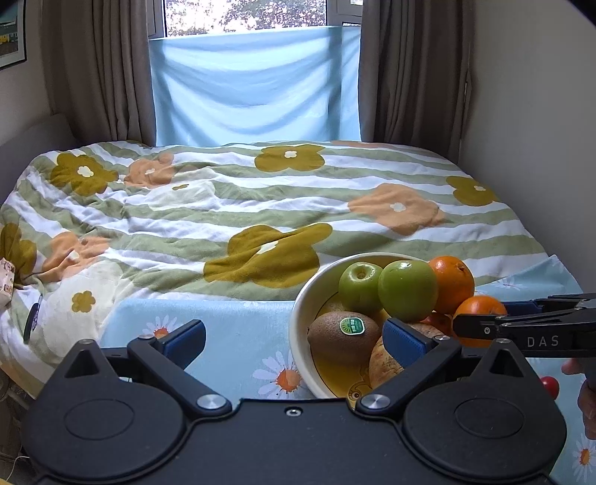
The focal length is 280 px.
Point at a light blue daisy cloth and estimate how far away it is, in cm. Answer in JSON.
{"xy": [231, 328], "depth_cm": 27.9}
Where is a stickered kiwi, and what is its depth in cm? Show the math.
Location: (343, 336)
Opposite edges: (333, 362), (351, 311)
Size in the image = sqrt((351 - 333)^2 + (362 - 311)^2) = 54 px
Actual size: about 4.7 cm
Depth = focal length * actual size / size in the image = 280 * 4.7 / 54 = 24.4 cm
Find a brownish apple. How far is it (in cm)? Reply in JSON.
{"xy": [384, 364], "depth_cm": 18.4}
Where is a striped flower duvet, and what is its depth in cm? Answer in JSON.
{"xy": [261, 209], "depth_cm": 78.8}
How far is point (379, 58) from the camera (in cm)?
103.6
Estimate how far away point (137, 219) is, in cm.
77.1
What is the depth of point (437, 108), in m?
1.136
